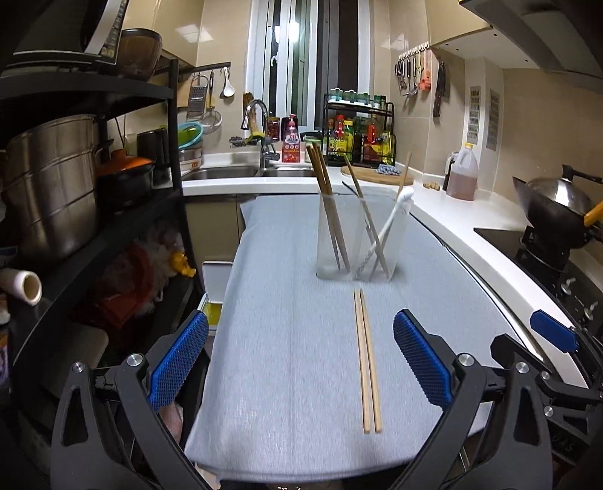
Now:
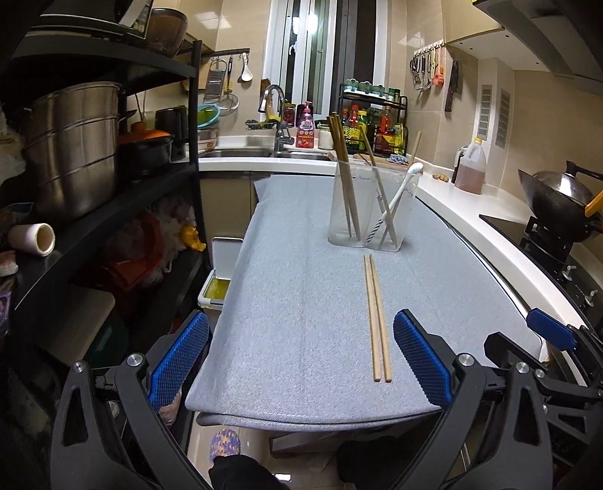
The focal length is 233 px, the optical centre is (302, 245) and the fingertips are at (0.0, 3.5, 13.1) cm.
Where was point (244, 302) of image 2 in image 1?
[232, 355]
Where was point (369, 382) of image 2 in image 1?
[359, 434]
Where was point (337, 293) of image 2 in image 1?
[327, 339]
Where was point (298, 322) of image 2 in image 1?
[286, 376]
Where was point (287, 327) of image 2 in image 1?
[276, 382]
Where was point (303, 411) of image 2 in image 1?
[294, 466]
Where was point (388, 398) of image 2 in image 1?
[378, 448]
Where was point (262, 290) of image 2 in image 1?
[249, 341]
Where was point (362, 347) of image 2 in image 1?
[352, 398]
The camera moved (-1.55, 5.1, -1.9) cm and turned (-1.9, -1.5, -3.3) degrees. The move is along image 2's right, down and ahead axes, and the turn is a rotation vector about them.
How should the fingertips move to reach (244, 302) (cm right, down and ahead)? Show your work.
In image 1: (232, 355)
Lens distortion: too large to triangulate
Estimated depth: about 28.2 cm
Right of the camera: about -7.3 cm
Down from the camera: about 7.2 cm
Offset = (right, down, depth) - fingertips = (-7.3, 7.2, 28.2) - (0.0, 3.5, 13.1) = (-7.3, 3.7, 15.1) cm
Between the fingers? no
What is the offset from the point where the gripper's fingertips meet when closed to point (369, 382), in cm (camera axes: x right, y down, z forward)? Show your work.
In image 1: (359, 434)
Lens distortion: too large to triangulate
Estimated depth: about 19.3 cm
Right of the camera: about 6.6 cm
Down from the camera: about 13.4 cm
Offset = (right, down, depth) - fingertips = (6.6, 13.4, 19.3) - (0.0, 3.5, 13.1) = (6.6, 9.9, 6.2) cm
Between the fingers? no
